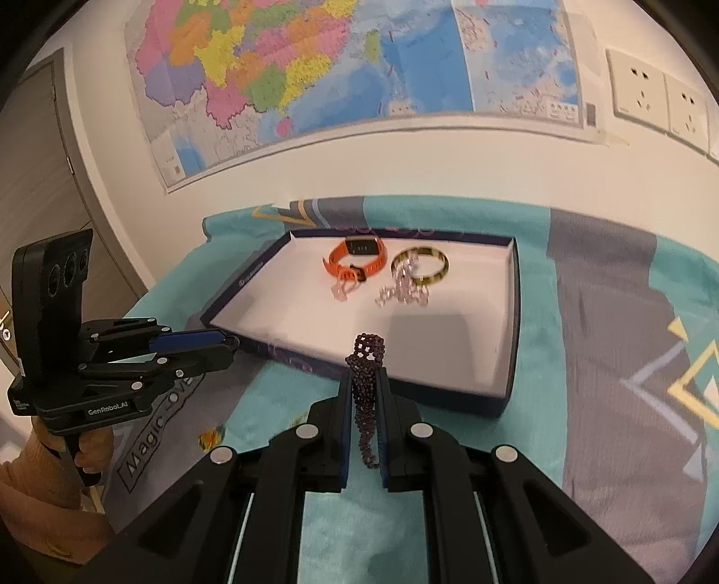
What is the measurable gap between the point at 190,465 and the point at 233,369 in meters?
0.105

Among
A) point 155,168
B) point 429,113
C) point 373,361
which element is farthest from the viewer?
point 155,168

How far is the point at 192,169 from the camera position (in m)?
0.490

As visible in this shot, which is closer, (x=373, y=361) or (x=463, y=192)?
(x=373, y=361)

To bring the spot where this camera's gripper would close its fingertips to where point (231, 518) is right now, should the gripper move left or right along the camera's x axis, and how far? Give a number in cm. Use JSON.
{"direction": "left", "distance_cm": 3.5}

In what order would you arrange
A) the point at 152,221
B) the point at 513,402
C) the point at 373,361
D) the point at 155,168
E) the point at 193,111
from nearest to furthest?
1. the point at 373,361
2. the point at 513,402
3. the point at 193,111
4. the point at 155,168
5. the point at 152,221

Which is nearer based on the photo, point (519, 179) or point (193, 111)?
point (519, 179)

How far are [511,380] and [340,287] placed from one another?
192mm

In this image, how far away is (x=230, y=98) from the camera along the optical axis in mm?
331

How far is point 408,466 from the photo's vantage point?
6.9 centimetres

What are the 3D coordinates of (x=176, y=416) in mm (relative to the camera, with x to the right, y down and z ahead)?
(-181, 104, 212)

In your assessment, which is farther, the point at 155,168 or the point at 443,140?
the point at 155,168

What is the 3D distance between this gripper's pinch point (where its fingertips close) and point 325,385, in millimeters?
91

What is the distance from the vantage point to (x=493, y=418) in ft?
0.522

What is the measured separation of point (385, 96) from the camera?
0.265 meters

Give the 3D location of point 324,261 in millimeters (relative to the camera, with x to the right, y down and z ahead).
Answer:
(-42, -57, 314)

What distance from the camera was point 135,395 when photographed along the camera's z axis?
0.104m

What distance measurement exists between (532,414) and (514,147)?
284 mm

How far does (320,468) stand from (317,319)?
20.6 cm

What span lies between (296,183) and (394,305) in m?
0.295

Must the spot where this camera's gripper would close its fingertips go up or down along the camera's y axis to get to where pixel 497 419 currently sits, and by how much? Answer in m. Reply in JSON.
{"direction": "down", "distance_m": 0.036}

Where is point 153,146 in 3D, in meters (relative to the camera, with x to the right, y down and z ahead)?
(-0.564, -0.446, 0.484)

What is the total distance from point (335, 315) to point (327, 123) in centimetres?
27.5

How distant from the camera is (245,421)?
200 mm

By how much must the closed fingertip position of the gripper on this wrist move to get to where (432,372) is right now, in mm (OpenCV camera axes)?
(53, 9, 69)

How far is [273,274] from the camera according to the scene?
0.346m

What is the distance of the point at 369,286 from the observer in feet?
0.938
